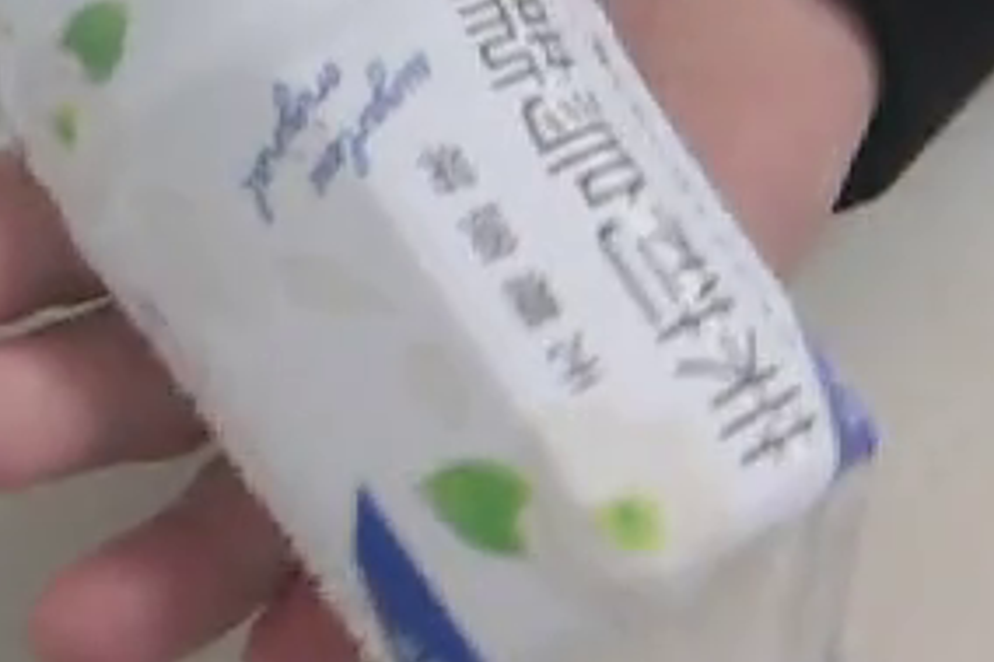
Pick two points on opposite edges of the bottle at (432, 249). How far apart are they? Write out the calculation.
True span ≈ 4.3 cm
Edge pixels: (201, 406), (654, 100)
Apparent span = √((654 - 201)² + (406 - 100)²) = 547 px
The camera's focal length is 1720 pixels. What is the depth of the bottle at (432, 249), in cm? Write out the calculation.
Depth = focal length · true span / apparent span = 1720 · 4.3 / 547 = 13.5 cm
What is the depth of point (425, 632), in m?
0.13
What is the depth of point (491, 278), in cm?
12.5
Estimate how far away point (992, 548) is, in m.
0.34
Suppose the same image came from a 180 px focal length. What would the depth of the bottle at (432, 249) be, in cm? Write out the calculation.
Depth = focal length · true span / apparent span = 180 · 4.3 / 547 = 1.4 cm
